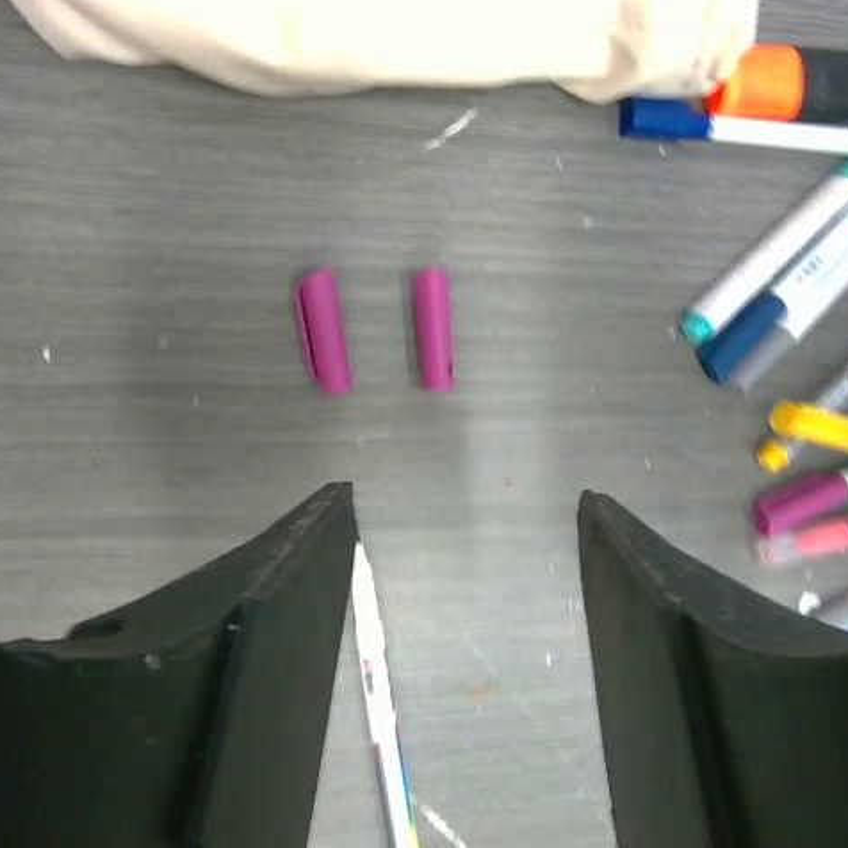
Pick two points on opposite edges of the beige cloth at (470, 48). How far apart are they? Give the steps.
Physical span ≈ 23.2 cm
Opposite edges: (50, 48), (749, 48)
Span in pixels = 749 - 50 = 699 px
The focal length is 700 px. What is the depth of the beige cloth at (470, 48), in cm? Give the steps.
Depth = focal length · physical span / span in pixels = 700 · 23.2 / 699 = 23.2 cm
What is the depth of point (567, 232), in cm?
26.5
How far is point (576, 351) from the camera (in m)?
0.268
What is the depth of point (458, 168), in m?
0.255
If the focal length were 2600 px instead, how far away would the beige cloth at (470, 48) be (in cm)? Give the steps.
Depth = focal length · physical span / span in pixels = 2600 · 23.2 / 699 = 86.3 cm
